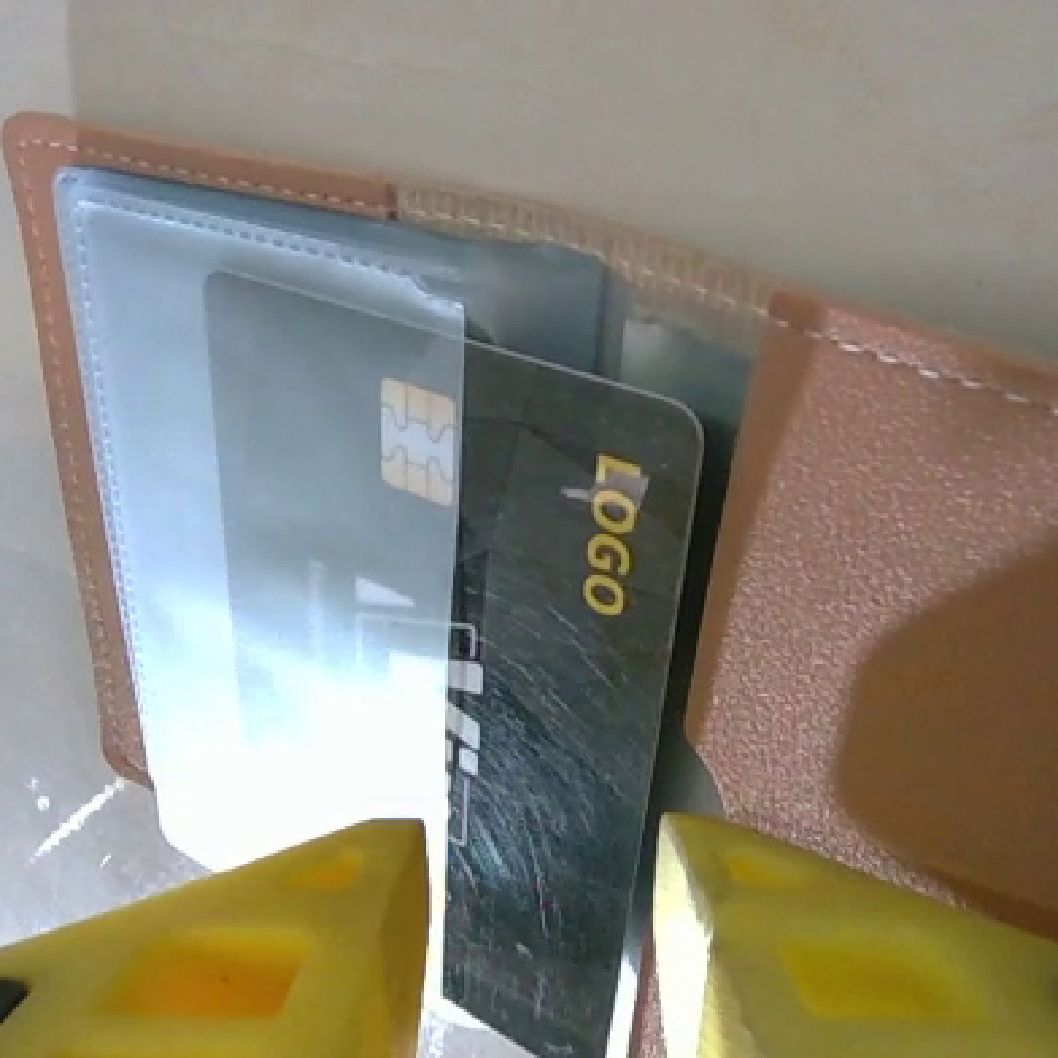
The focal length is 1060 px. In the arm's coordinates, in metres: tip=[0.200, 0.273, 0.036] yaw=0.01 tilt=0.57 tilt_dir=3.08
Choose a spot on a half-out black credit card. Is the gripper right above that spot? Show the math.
Half-out black credit card: pixel (546, 738)
Spot straight below the gripper: (625, 777)
Offset right in the picture: about -0.009 m
Offset up in the picture: about 0.001 m
Picture right, in the arm's axes = (cos(yaw), sin(yaw)) = (cos(0.01), sin(0.01)) = (1.000, 0.010)
Picture up, in the arm's axes = (-sin(yaw), cos(yaw)) = (-0.010, 1.000)
Move = offset right * picture right + offset up * picture up = -0.009 * (1.000, 0.010) + 0.001 * (-0.010, 1.000) = (-0.009, 0.001) m
New position = tip + move = (0.200, 0.273) + (-0.009, 0.001) = (0.191, 0.274) m
Distance to move = sqrt((-0.009)^2 + 0.001^2) = 0.009 m
Lined up (within 0.02 m)? 0.009 < 0.02, so yes
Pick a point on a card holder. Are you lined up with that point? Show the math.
Card holder: pixel (1021, 654)
Spot straight below the gripper: (625, 777)
Offset right in the picture: about 0.032 m
Offset up in the picture: about 0.027 m
Picture right, in the arm's axes = (cos(yaw), sin(yaw)) = (cos(0.01), sin(0.01)) = (1.000, 0.010)
Picture up, in the arm's axes = (-sin(yaw), cos(yaw)) = (-0.010, 1.000)
Move = offset right * picture right + offset up * picture up = 0.032 * (1.000, 0.010) + 0.027 * (-0.010, 1.000) = (0.032, 0.027) m
New position = tip + move = (0.200, 0.273) + (0.032, 0.027) = (0.232, 0.300) m
Distance to move = sqrt(0.032^2 + 0.027^2) = 0.042 m
Lined up (within 0.02 m)? 0.042 >= 0.02, so no
